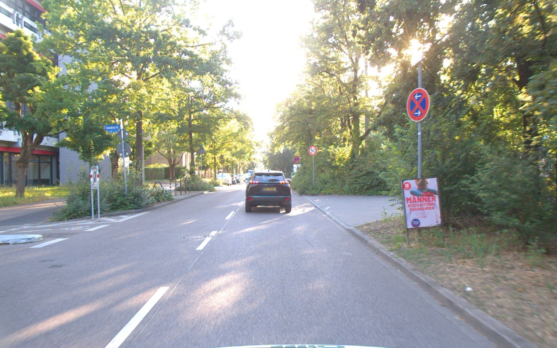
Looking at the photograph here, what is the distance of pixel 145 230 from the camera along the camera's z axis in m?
13.0

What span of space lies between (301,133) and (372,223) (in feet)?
118

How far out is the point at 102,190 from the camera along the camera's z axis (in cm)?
1766

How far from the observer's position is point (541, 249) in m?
7.11

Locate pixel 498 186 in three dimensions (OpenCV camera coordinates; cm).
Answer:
(345, 23, 750)

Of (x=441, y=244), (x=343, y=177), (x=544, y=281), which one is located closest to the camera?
(x=544, y=281)

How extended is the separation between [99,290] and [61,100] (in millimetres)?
16237

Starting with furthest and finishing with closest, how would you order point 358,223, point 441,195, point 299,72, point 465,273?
1. point 299,72
2. point 358,223
3. point 441,195
4. point 465,273

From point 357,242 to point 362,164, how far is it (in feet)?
59.0

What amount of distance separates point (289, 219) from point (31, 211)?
11.3 meters

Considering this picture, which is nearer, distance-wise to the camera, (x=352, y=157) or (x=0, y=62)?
(x=0, y=62)

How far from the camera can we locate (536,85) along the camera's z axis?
562cm

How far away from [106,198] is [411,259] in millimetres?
13804

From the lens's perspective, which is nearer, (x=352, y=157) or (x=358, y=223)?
(x=358, y=223)

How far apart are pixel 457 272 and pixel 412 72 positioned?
5432 millimetres

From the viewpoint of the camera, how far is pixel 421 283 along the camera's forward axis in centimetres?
653

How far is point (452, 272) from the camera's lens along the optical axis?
656 cm

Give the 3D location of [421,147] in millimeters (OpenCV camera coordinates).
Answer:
(2991, -493, 10112)

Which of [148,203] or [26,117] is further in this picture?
[26,117]

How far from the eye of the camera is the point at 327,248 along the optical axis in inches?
378

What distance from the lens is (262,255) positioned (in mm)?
8790

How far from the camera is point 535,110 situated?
5.49 m

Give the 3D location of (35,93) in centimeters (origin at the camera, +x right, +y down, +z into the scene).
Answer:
(-1220, -364, 2310)
